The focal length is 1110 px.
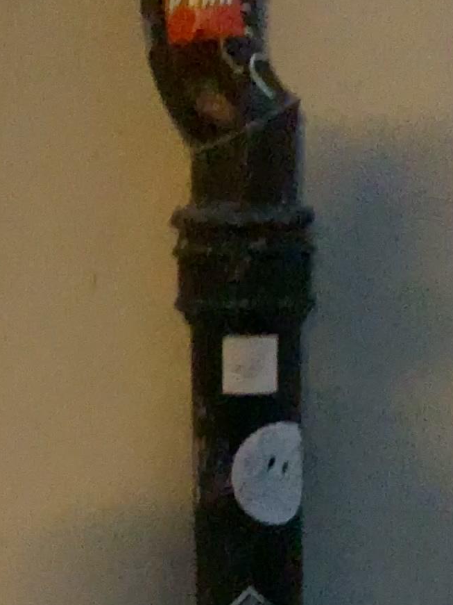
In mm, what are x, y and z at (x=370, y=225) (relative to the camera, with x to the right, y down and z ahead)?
(135, -72, 1044)

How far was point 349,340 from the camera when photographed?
1.06 meters

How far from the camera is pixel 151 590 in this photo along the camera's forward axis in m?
1.09

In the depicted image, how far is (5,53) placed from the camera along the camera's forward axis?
1060 millimetres

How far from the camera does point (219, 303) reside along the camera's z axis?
3.12ft

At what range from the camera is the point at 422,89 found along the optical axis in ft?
3.35

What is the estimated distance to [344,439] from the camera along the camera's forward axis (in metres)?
1.07

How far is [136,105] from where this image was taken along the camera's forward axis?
1.05 m

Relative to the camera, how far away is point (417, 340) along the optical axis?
1.04m

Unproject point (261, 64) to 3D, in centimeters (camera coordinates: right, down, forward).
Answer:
(3, -21, 99)

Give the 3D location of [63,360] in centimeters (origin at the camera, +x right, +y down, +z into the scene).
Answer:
(-16, 6, 108)

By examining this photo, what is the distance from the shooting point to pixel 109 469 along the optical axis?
1.08 metres
